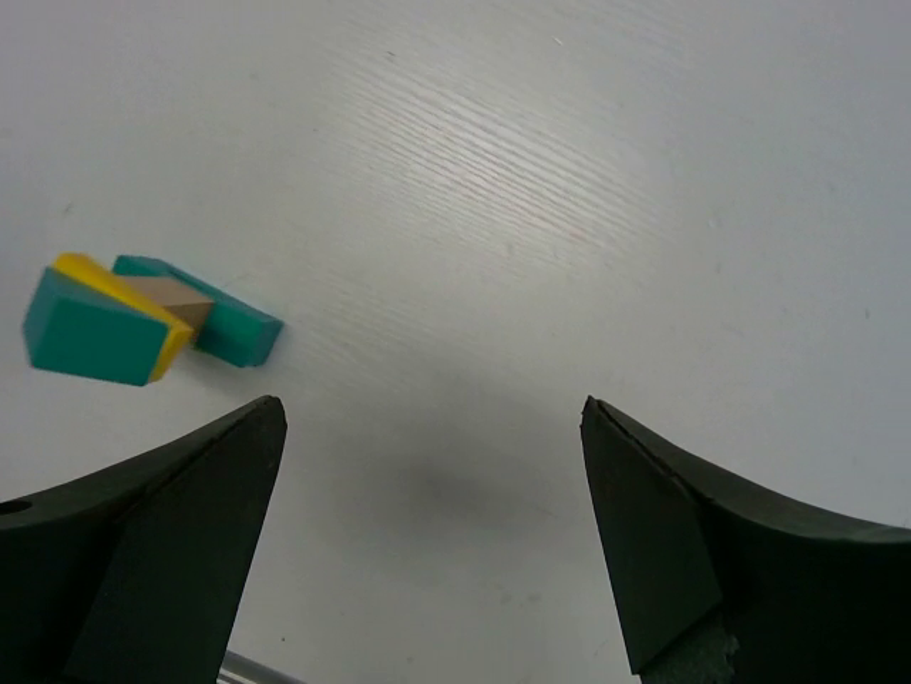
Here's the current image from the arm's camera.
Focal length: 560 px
Left or right of the claw is the separate teal block seen at (238, 334)? Tell me briefly.

To grasp the separate teal block seen at (238, 334), the jaws have to slide left.

Does the yellow block seen at (80, 267) lie closer than 6.4 centimeters to the tips of the claw? Return a boolean.

False

Depth to the separate teal block seen at (238, 334), please. Tell me briefly.

The camera sees the separate teal block seen at (238, 334) at a depth of 26.1 centimeters.

